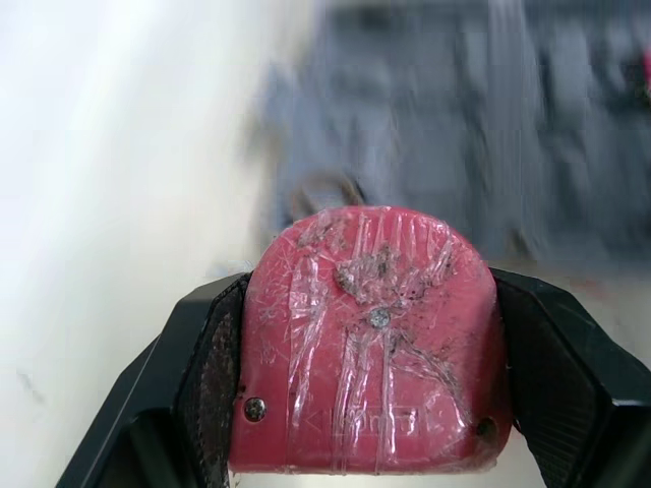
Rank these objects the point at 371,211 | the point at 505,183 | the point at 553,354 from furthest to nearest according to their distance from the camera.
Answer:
the point at 505,183, the point at 371,211, the point at 553,354

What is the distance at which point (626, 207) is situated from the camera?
0.650ft

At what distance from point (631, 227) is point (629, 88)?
0.085 metres

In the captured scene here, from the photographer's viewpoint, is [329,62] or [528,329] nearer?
[528,329]

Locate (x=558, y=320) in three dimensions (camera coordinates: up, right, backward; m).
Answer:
(-0.013, 0.040, -0.069)

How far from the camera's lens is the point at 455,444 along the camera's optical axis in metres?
0.075

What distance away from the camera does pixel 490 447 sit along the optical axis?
0.077 metres

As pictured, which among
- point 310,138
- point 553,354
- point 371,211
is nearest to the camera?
point 553,354

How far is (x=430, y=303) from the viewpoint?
3.32 inches

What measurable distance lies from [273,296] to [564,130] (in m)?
0.209

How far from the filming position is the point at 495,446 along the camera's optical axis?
7.7cm

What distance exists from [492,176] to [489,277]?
0.456ft

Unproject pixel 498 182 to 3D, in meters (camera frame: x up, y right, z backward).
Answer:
(0.032, 0.088, -0.207)

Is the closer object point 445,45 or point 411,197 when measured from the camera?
point 411,197

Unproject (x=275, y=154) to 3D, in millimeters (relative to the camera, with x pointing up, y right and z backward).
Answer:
(57, -34, -249)

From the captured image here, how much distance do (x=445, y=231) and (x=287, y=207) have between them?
0.141 meters

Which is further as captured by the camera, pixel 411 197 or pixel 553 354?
pixel 411 197

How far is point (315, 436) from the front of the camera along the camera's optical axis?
75 millimetres

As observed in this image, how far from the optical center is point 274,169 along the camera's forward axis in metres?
0.244

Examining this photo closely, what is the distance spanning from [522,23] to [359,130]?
12.4 cm

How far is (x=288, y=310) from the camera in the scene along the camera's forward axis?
84mm

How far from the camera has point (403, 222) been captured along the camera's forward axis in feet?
0.300
